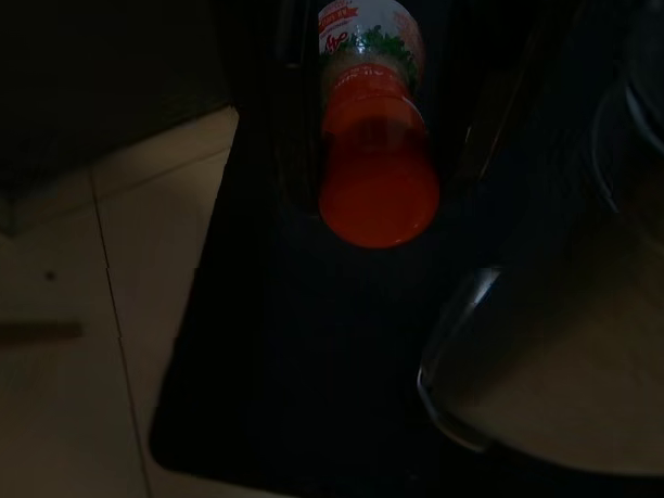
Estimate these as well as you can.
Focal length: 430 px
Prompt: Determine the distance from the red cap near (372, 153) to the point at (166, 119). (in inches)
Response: 31 inches

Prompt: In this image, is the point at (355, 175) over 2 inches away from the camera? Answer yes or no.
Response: Yes

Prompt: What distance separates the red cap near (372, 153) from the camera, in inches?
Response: 3 inches

